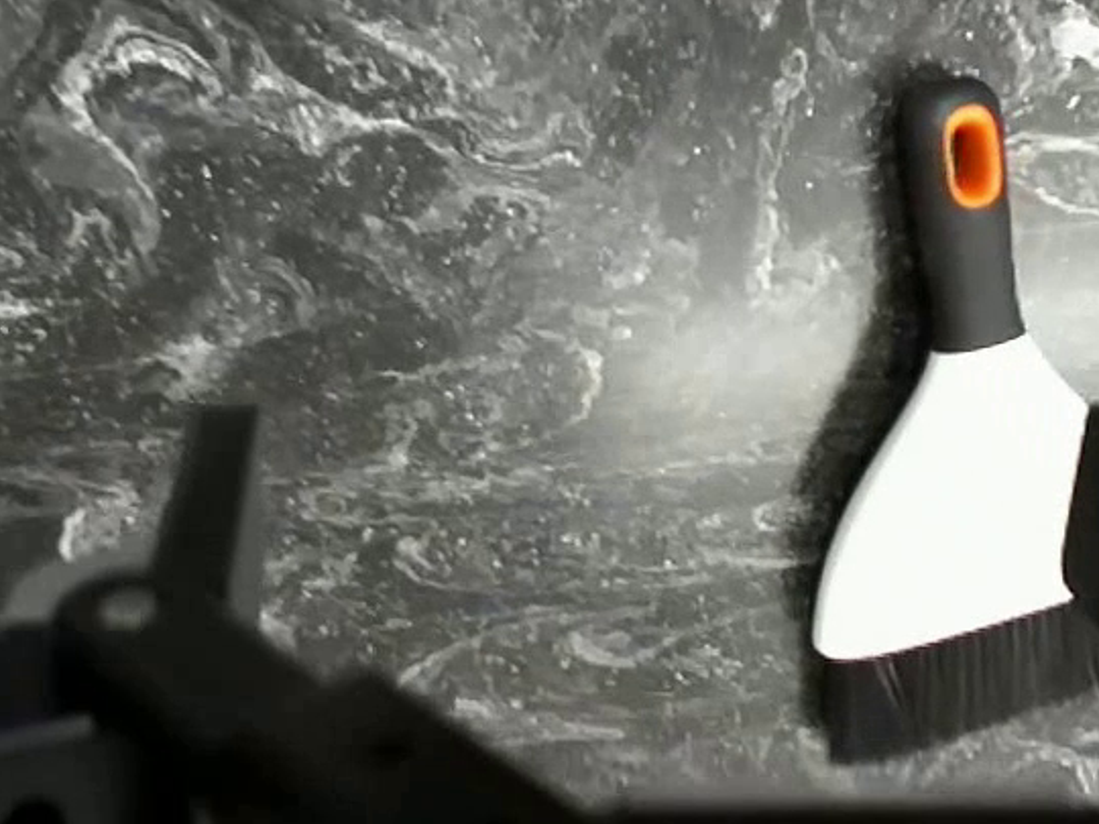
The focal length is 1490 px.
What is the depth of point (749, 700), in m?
0.640
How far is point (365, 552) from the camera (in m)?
0.575
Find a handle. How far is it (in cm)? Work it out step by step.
Location: (951, 108)
Endpoints: (947, 80), (973, 349)
Apparent size = √((973 - 947)² + (349 - 80)²) = 270 px
True size ≈ 10.7 cm
Distance from the camera = focal length · true size / apparent size = 1490 · 10.7 / 270 = 59.0 cm
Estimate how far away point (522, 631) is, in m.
0.603
